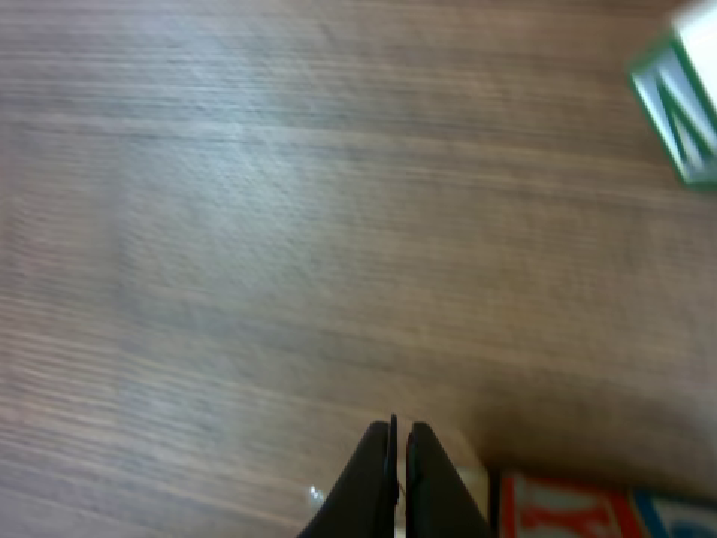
pixel (305, 201) to the red-marked cube seen at (571, 514) dist: 9.6 centimetres
range pixel (424, 196) to pixel (684, 171): 5.6 centimetres
larger camera distance the red-marked cube seen at (571, 514) or pixel (360, 425): pixel (360, 425)
farther object (pixel (11, 449) | pixel (537, 516)): pixel (11, 449)
measured depth of pixel (424, 196): 11.7 centimetres
estimated depth of pixel (684, 171): 9.5 centimetres
camera depth of pixel (305, 201): 12.5 centimetres
